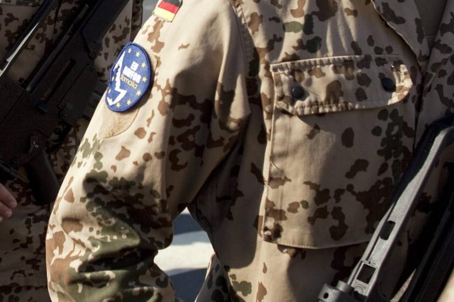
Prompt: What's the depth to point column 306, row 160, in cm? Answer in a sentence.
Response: It's 190 cm away.

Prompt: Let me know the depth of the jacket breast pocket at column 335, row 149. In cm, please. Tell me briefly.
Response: Maybe 191 cm.

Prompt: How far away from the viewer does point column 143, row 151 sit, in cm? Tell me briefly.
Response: Looks like 190 cm.

